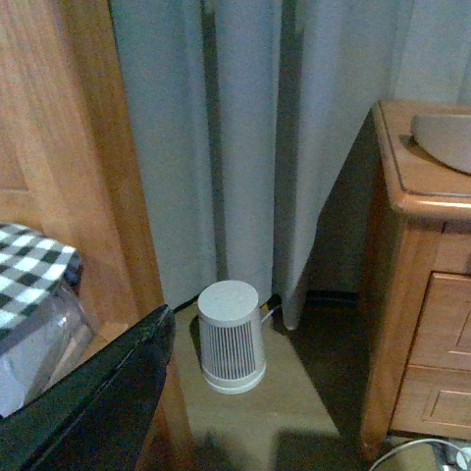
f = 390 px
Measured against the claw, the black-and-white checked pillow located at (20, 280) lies left.
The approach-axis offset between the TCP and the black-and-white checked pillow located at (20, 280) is 6 in.
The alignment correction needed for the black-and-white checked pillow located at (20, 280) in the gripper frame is 8 in left and 4 in down.
